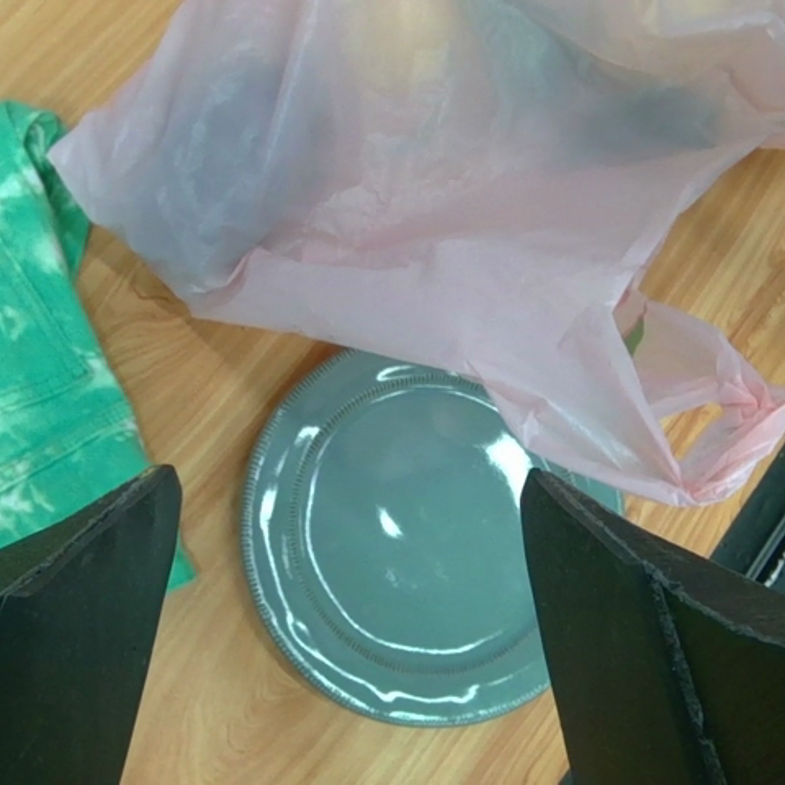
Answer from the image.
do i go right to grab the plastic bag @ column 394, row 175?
Yes.
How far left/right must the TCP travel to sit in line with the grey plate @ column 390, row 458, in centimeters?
2.0 to the right
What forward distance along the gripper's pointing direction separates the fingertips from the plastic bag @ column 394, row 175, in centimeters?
25.2
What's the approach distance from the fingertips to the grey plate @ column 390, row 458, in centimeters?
15.2
